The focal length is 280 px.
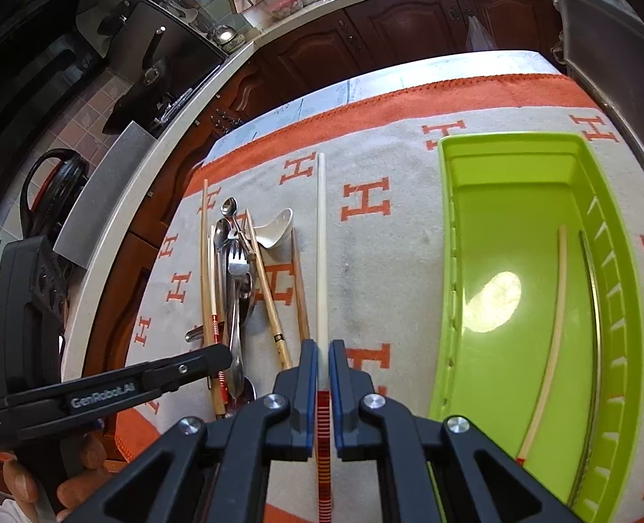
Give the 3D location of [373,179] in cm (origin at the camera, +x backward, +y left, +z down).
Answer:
(-24.5, -4.8, -7.7)

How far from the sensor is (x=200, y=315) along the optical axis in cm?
28.1

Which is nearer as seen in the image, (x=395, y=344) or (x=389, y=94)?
(x=395, y=344)

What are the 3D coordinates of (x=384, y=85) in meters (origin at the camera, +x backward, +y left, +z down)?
(-0.330, -0.090, -0.257)

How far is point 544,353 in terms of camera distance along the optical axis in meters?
0.113

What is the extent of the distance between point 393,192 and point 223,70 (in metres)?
0.738

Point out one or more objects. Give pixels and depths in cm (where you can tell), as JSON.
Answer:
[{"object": "steel fork", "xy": [237, 261], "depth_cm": 25.6}, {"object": "tray", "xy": [446, 281], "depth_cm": 12.3}, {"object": "blanket", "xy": [388, 246], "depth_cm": 20.5}, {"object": "cream chopstick", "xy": [557, 326]}]

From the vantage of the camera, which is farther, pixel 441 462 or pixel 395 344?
pixel 395 344

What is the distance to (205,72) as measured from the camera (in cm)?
76.8

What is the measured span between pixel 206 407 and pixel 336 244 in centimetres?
19.6

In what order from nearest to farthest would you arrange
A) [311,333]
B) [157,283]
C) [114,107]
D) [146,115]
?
[311,333] → [157,283] → [114,107] → [146,115]

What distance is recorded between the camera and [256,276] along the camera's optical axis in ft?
0.840

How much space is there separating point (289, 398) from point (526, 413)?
13.4 cm

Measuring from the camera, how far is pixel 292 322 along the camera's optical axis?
8.50 inches

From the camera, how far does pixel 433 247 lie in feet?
0.608

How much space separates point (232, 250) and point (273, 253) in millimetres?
46

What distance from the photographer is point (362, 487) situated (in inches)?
5.06

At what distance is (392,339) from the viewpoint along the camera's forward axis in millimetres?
170
